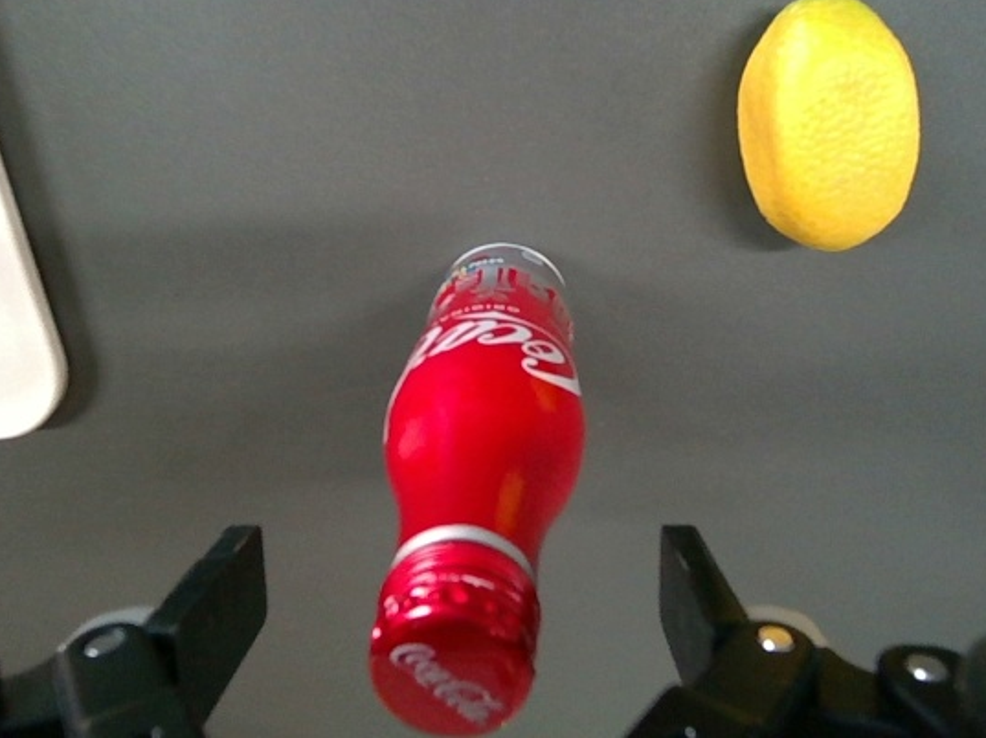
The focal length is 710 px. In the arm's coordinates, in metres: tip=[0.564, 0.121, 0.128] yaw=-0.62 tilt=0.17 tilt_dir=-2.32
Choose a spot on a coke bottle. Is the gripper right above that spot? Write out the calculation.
Coke bottle: at (476, 480)
Going straight down, the gripper lands at: (454, 541)
Gap right in the picture: about 0.007 m
Gap up in the picture: about 0.023 m
Picture right, in the arm's axes = (cos(yaw), sin(yaw)) = (cos(-0.62), sin(-0.62)) = (0.814, -0.581)
Picture up, in the arm's axes = (-sin(yaw), cos(yaw)) = (0.581, 0.814)
Move = gap right * picture right + gap up * picture up = 0.007 * (0.814, -0.581) + 0.023 * (0.581, 0.814) = (0.019, 0.015) m
New position = tip + move = (0.564, 0.121) + (0.019, 0.015) = (0.583, 0.136) m
Length of the move = sqrt(0.019^2 + 0.015^2) = 0.024 m
Lined up (within 0.02 m)? 0.024 >= 0.02, so no
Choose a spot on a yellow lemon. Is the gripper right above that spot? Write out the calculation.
Yellow lemon: at (827, 118)
Going straight down, the gripper lands at: (454, 541)
Gap right in the picture: about 0.109 m
Gap up in the picture: about 0.084 m
Picture right, in the arm's axes = (cos(yaw), sin(yaw)) = (cos(-0.62), sin(-0.62)) = (0.814, -0.581)
Picture up, in the arm's axes = (-sin(yaw), cos(yaw)) = (0.581, 0.814)
Move = gap right * picture right + gap up * picture up = 0.109 * (0.814, -0.581) + 0.084 * (0.581, 0.814) = (0.138, 0.005) m
New position = tip + move = (0.564, 0.121) + (0.138, 0.005) = (0.702, 0.126) m
Length of the move = sqrt(0.138^2 + 0.005^2) = 0.138 m
Lined up (within 0.02 m)? 0.138 >= 0.02, so no
